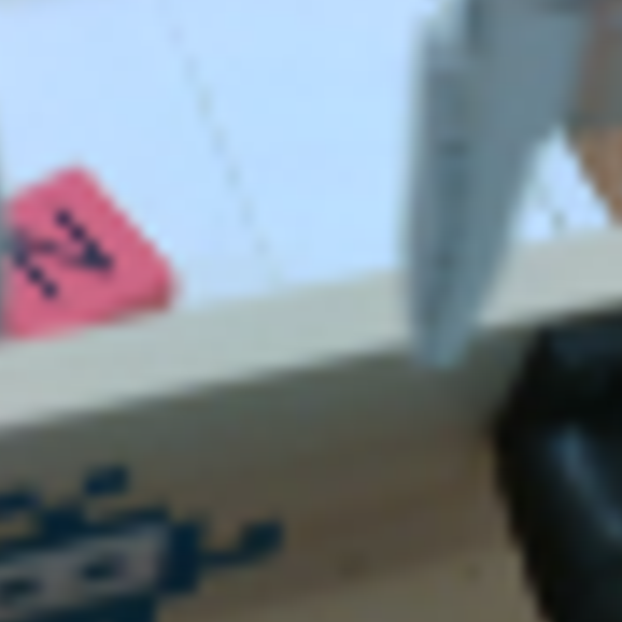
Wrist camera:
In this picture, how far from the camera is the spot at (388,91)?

That's 37.8 centimetres.

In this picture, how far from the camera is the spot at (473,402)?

That's 27.7 centimetres.

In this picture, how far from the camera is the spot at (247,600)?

That's 31.3 centimetres.

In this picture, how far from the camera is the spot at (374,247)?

That's 34.9 centimetres.

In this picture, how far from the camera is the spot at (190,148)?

That's 35.8 centimetres.

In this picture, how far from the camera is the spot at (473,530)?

That's 32.3 centimetres.

